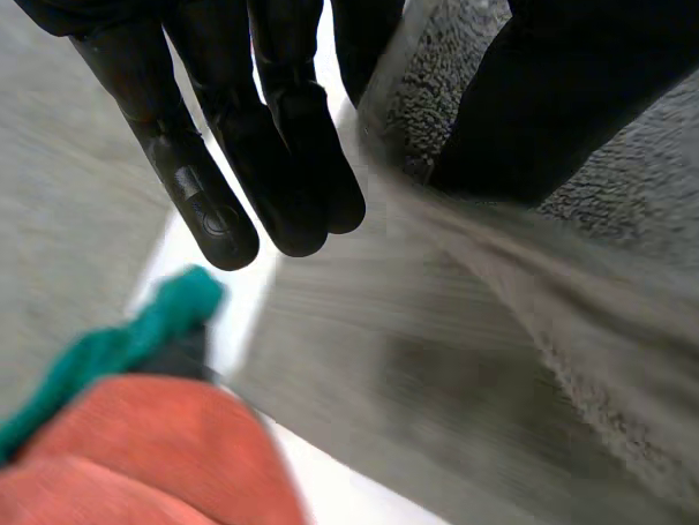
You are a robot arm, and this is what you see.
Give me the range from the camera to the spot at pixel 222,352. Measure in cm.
Approximately 36.0 centimetres
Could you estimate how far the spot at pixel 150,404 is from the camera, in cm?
Approximately 27.8 centimetres
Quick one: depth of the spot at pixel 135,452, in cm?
Approximately 25.6 centimetres
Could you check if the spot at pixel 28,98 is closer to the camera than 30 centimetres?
No
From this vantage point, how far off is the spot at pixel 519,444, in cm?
Approximately 17.3 centimetres
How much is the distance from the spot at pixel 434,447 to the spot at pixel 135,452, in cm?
Approximately 17.1 centimetres
